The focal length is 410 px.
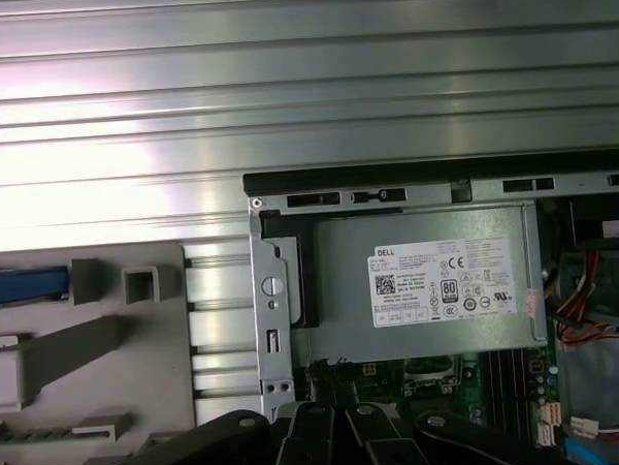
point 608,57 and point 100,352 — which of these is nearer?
point 100,352

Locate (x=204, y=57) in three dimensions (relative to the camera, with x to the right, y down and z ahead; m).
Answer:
(-0.098, -0.163, 0.378)

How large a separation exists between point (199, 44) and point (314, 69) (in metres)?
0.109

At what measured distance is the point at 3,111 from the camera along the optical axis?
1.216 ft

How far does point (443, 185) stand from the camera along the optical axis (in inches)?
8.24

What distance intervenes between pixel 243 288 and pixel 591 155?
0.903 feet

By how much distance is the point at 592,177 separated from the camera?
21.2 centimetres

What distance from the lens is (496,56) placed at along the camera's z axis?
385 millimetres

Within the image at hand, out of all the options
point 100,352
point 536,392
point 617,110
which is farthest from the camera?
point 617,110

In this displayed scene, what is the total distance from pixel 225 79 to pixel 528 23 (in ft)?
0.958

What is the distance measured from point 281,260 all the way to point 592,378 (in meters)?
0.342

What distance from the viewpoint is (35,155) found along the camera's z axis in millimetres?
370

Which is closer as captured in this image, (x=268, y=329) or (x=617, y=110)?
(x=268, y=329)

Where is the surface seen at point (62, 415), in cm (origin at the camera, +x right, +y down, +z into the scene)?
(-22.0, 16.3, 35.5)

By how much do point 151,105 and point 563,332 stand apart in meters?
0.409

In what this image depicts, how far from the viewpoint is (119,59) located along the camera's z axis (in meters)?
0.375

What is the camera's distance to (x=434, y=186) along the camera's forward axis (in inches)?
8.24

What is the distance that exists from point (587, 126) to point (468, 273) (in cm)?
27.3

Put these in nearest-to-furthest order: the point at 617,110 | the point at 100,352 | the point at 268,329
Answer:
the point at 268,329 < the point at 100,352 < the point at 617,110

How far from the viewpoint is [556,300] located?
35.4 centimetres

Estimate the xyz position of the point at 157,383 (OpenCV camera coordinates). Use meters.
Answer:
(-0.136, 0.135, 0.360)

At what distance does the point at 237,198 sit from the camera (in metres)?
0.373

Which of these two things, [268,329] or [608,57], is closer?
[268,329]
